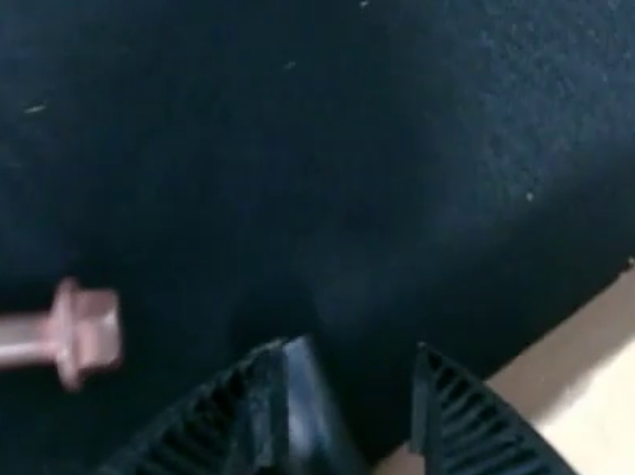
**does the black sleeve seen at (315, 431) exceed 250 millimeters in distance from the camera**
No.

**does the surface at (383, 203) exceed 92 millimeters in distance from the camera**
Yes.

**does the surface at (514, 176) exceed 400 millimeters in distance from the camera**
No.

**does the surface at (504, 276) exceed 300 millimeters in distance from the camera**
No.

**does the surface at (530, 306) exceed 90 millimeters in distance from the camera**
Yes.

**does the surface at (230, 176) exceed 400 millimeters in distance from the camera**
No.

